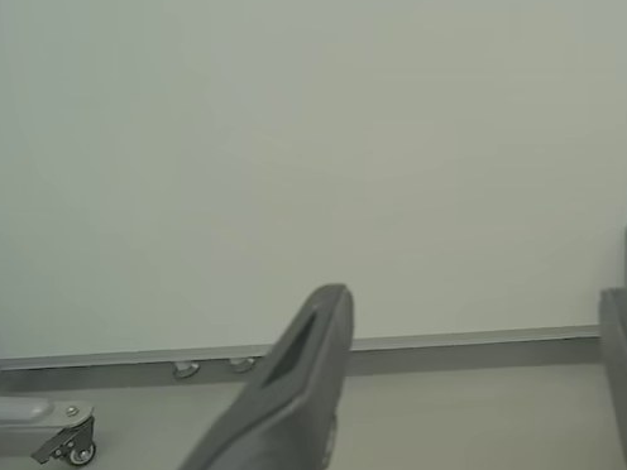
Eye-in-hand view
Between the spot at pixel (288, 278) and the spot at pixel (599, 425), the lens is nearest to the spot at pixel (599, 425).
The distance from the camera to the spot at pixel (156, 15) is 72.9cm.
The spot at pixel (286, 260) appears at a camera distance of 83.2cm.
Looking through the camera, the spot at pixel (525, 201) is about 71.8cm away.
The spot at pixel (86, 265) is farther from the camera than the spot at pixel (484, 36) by 25.6cm.
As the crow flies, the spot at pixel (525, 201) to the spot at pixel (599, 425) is 29.2cm.
